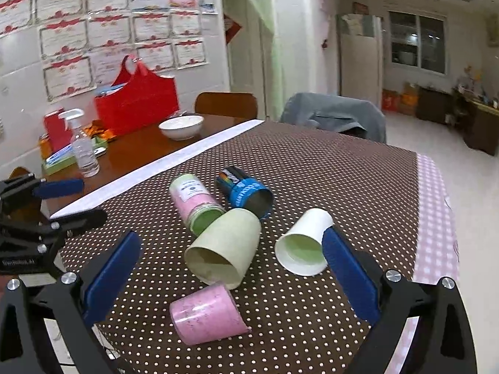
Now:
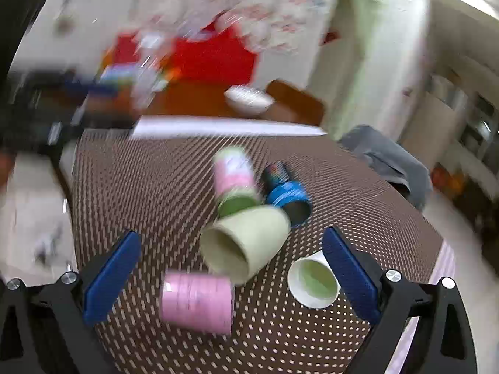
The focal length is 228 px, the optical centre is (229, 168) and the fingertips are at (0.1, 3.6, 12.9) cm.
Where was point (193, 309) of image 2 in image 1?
[204, 323]
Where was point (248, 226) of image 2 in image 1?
[222, 235]
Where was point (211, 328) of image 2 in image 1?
[225, 333]
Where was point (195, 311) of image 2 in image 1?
[206, 324]
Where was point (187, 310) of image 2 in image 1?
[200, 326]
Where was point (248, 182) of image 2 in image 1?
[206, 197]
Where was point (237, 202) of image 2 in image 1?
[204, 218]
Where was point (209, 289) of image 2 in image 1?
[210, 302]
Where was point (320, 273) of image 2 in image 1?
[304, 242]
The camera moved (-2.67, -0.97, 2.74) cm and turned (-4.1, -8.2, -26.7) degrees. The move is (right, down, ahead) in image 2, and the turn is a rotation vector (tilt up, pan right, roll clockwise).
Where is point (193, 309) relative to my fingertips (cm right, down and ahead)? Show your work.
Same point in image 1: (204, 323)
Lens distortion: noticeable, but triangulation still works here
With the camera's turn undone = (204, 323) rotated by (4.1, 8.2, 26.7) degrees = (177, 279)
Shift in y = 279 − 309 = -30 px
Pixels from centre = 279 − 168 = 111 px
Depth = (focal length × move down − pixels from centre × move ahead) / shift = (228 × (-0.97) − 111 × 2.74) / (-30) = (-221.16 − 304.14) / (-30) = -525.3 / (-30) = 17.5 cm
Right of the camera ≈ -3.3 cm
Down from the camera ≈ 12.7 cm
Offset = (right, down, depth) − fingertips = (-3.3, 12.7, 17.5) − (0.1, 3.6, 12.9) = (-3.4, 9.1, 4.6) cm
Would the fingertips close on that exact spot? no
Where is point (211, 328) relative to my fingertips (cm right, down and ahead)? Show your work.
Same point in image 1: (225, 333)
Lens distortion: too large to triangulate
Depth by eye ≈ 16.5 cm
Right of the camera ≈ -1.7 cm
Down from the camera ≈ 14.1 cm
Offset = (right, down, depth) − fingertips = (-1.7, 14.1, 16.5) − (0.1, 3.6, 12.9) = (-1.8, 10.5, 3.6) cm
Would the fingertips close on that exact spot? no
